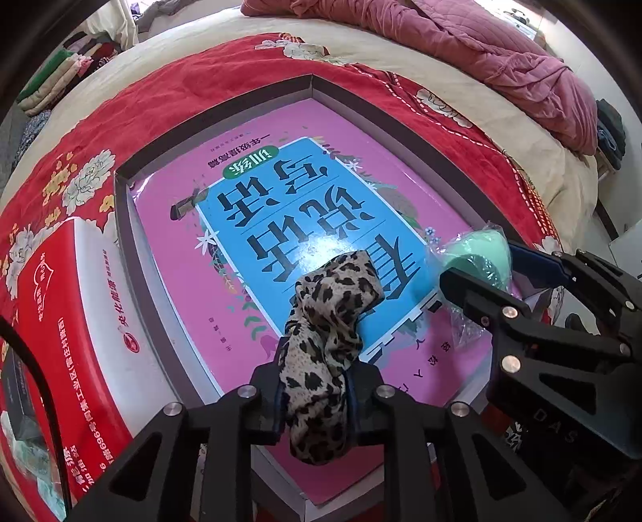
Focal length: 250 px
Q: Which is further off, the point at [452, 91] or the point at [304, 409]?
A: the point at [452, 91]
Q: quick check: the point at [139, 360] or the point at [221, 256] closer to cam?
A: the point at [139, 360]
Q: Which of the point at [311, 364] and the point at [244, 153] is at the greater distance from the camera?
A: the point at [244, 153]
